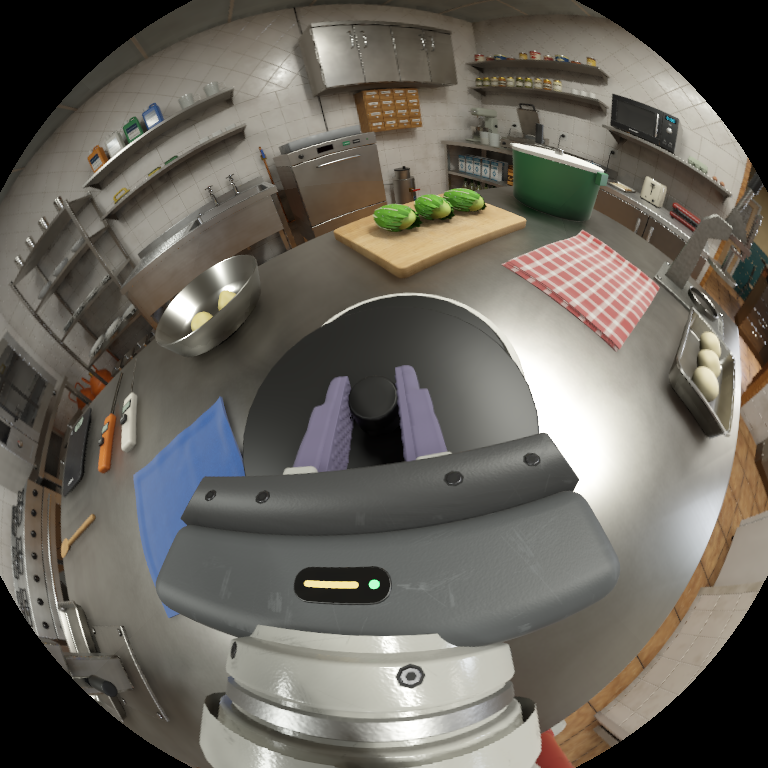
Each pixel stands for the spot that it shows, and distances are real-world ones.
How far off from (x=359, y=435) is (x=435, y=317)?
0.106 meters

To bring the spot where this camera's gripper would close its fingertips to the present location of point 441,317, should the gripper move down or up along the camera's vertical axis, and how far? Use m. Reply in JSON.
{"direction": "up", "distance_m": 0.052}

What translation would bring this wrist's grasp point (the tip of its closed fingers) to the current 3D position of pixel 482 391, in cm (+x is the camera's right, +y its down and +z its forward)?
(6.6, 0.3, -0.2)

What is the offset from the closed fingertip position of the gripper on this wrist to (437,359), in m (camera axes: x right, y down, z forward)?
(0.041, -0.018, 0.016)

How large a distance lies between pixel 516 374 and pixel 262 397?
0.581 ft

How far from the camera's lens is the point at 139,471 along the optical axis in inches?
10.04

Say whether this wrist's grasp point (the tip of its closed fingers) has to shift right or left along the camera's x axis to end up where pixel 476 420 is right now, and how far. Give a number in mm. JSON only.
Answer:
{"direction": "right", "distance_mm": 59}

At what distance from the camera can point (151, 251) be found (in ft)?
4.120

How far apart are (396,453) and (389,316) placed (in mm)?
109

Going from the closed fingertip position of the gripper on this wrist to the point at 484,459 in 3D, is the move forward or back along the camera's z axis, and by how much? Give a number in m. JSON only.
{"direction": "back", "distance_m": 0.093}

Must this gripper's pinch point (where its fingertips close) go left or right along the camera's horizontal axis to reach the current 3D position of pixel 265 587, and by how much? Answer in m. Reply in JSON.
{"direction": "left", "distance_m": 0.018}

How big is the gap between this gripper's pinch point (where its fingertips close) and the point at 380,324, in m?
0.063

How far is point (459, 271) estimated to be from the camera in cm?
37.2

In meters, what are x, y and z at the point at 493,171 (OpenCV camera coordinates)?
(1.012, -1.964, 1.667)

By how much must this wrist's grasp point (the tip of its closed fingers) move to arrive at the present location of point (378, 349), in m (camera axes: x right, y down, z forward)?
(0.002, -0.026, 0.029)

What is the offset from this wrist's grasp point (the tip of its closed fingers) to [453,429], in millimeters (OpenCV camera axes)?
(45, 24, -11)

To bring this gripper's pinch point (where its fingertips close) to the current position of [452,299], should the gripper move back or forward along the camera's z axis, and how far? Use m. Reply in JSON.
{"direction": "forward", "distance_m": 0.185}

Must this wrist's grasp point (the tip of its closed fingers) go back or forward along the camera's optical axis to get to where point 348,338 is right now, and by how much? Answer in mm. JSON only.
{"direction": "forward", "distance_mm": 39}

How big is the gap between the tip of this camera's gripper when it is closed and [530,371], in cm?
20.2

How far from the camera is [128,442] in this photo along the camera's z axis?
273 mm
